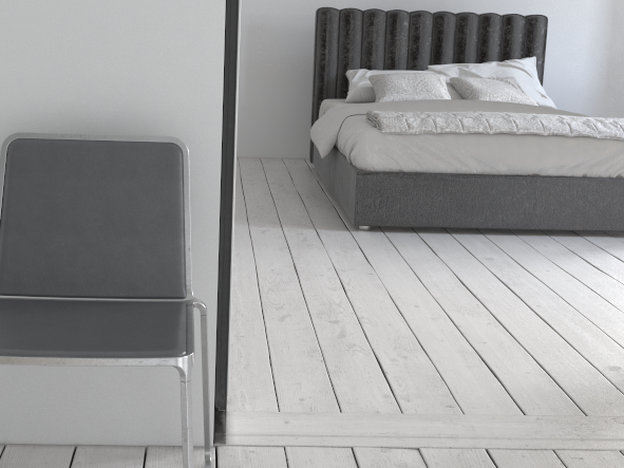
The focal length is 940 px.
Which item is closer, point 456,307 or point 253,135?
point 456,307

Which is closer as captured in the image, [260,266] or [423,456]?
[423,456]

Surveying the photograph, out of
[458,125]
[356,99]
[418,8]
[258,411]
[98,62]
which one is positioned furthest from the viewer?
[418,8]

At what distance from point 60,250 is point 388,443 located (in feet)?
3.24

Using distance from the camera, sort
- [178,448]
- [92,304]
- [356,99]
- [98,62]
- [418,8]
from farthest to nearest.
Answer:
[418,8] > [356,99] > [178,448] > [98,62] > [92,304]

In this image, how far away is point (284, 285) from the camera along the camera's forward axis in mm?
3831

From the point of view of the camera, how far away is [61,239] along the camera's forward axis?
206 cm

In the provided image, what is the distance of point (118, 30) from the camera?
2.14 meters

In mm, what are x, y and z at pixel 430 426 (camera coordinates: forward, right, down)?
(2574, 315, 512)

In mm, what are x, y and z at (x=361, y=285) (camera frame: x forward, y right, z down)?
(3884, 202, 210)

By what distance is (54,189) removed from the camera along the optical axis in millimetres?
2064

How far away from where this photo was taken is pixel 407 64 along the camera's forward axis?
6.73 meters

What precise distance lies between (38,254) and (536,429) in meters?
1.41

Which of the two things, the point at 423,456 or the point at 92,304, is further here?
the point at 423,456

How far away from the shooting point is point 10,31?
83.1 inches

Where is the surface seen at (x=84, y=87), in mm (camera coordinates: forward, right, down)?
(2159, -534, -344)

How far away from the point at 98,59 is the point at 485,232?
3.19 metres

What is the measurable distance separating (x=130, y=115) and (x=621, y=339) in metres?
2.04

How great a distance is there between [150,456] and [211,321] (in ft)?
1.18

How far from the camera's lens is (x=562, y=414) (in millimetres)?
2715

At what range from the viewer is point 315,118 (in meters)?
6.74

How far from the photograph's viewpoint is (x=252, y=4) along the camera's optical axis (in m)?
7.00

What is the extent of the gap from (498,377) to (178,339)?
57.2 inches
